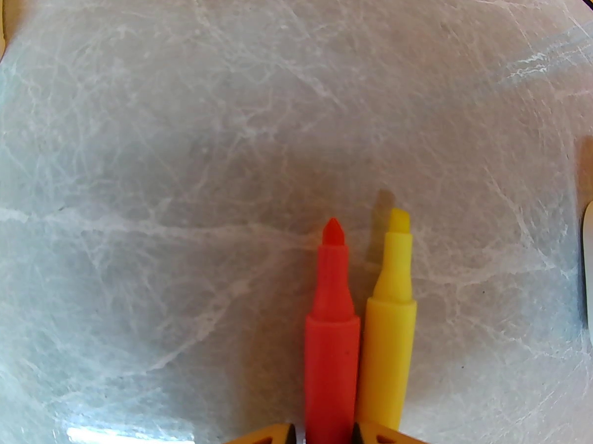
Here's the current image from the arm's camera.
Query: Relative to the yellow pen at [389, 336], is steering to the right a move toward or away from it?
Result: toward
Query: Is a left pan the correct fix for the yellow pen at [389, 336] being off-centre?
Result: no
